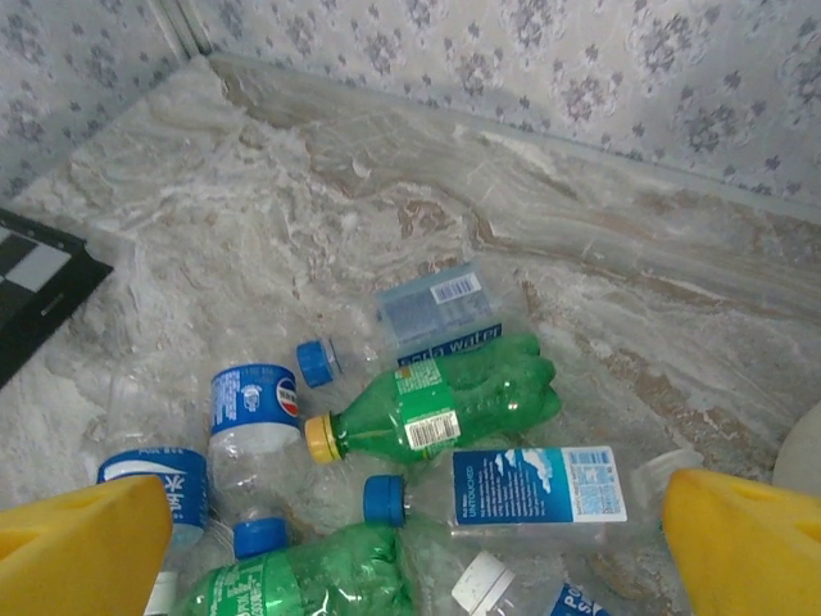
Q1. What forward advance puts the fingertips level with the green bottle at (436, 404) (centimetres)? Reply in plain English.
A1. The green bottle at (436, 404) lies ahead of the gripper tips, along the gripper axis, by 17.5 cm.

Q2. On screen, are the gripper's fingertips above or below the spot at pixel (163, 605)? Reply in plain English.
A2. The gripper's fingertips appear above the spot at pixel (163, 605) in the frame.

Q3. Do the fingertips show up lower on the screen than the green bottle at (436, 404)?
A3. Yes.

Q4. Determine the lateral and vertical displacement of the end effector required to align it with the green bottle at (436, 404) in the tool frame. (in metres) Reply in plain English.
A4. Aligning the claw with the green bottle at (436, 404) in gripper coordinates takes 0.014 m to the right and 0.106 m down.

